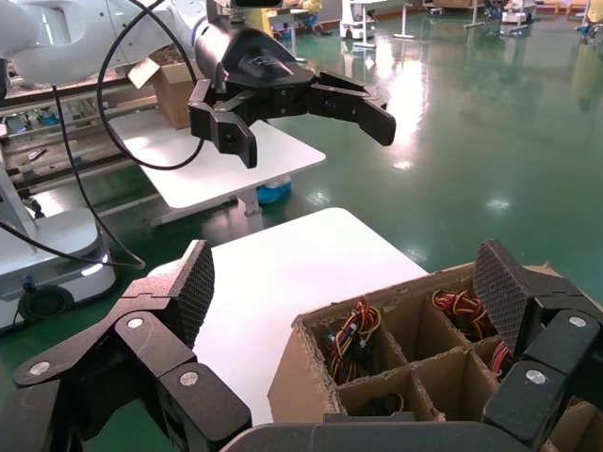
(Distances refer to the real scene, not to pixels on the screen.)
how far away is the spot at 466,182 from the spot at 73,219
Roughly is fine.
The 3D distance between the spot at 73,219 and the spot at 466,182 comes to 209 cm.

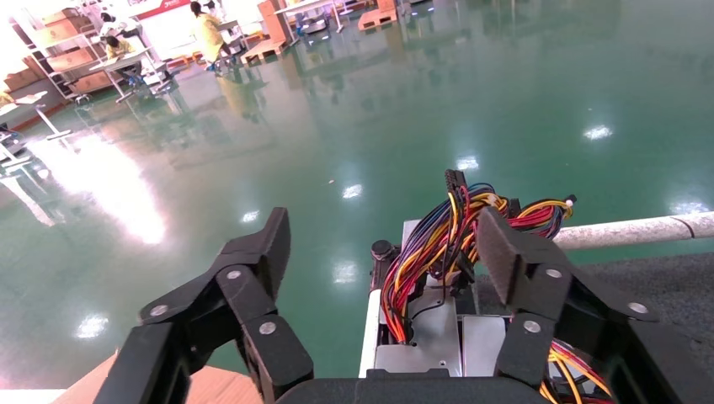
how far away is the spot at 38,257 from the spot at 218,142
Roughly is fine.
The 3D distance between the spot at 218,142 and the spot at 38,257 comes to 160 cm.

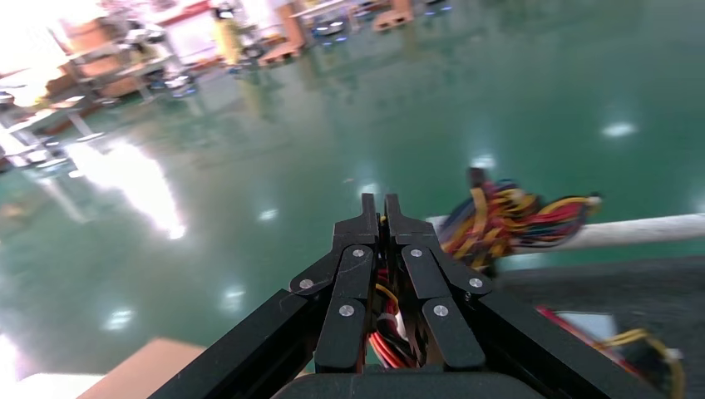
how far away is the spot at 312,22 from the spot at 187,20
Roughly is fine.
The 3D distance between the spot at 187,20 and the spot at 312,22 comes to 207 cm.

